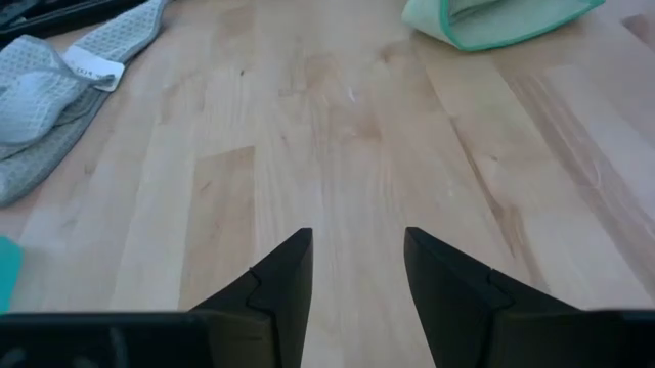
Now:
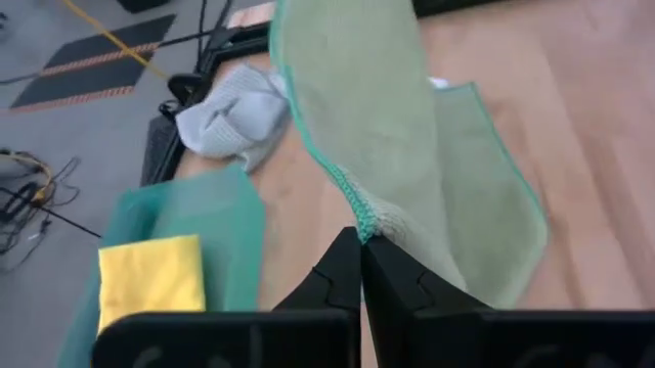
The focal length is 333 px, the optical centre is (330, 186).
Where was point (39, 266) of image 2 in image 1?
out of view
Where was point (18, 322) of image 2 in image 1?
out of view
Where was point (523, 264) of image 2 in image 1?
hidden
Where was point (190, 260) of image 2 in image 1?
out of view
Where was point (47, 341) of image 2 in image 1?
out of view
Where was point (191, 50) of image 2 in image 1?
hidden
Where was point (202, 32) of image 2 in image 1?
hidden
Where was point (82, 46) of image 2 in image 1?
out of view
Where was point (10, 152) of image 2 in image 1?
out of view
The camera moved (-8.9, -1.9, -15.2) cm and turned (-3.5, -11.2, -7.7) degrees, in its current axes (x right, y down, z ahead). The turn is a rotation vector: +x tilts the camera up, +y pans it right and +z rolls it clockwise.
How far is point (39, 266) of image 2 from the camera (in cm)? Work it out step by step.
In image 1: out of view, so can't triangulate
Depth by eye ≈ 175.1 cm
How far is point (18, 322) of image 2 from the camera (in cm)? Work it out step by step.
In image 1: out of view, so can't triangulate
Depth by eye ≈ 158.2 cm
